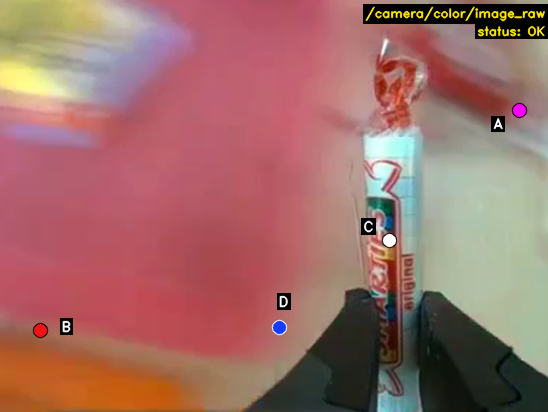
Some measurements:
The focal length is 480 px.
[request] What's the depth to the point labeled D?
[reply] 0.258 meters
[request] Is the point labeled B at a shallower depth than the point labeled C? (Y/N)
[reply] N
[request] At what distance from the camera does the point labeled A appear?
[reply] 0.245 meters
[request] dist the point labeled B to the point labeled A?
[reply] 0.281 meters
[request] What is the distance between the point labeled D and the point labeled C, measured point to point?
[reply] 0.178 meters
